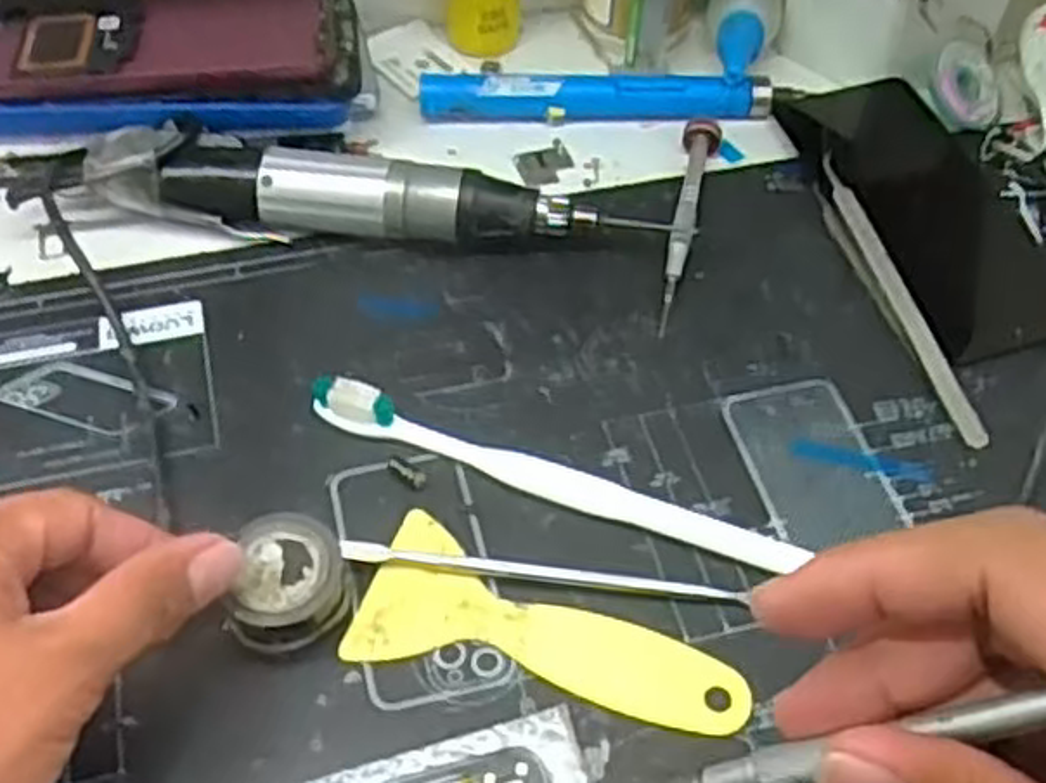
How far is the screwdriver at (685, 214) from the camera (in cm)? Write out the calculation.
Edges: (705, 119), (662, 335)
Actual size parallel to the image plane ~ 9.3 cm
Apparent size = sqrt((705 - 662)**2 + (335 - 119)**2) = 220 px
Focal length ~ 1110 px
Depth = focal length * actual size / apparent size = 1110 * 9.3 / 220 = 46.9 cm
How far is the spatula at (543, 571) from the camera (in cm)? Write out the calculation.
Edges: (338, 547), (748, 599)
Actual size parallel to the image plane ~ 13.7 cm
Apparent size = sqrt((748 - 338)**2 + (599 - 547)**2) = 413 px
Depth = focal length * actual size / apparent size = 1110 * 13.7 / 413 = 36.8 cm
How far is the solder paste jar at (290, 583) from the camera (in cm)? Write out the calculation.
Edges: (285, 511), (285, 654)
Actual size parallel to the image plane ~ 4.5 cm
Apparent size = 654 - 511 = 143 px
Depth = focal length * actual size / apparent size = 1110 * 4.5 / 143 = 34.9 cm
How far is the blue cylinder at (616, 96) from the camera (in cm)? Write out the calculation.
Edges: (417, 98), (772, 98)
Actual size parallel to the image plane ~ 16.5 cm
Apparent size = 772 - 417 = 355 px
Depth = focal length * actual size / apparent size = 1110 * 16.5 / 355 = 51.6 cm
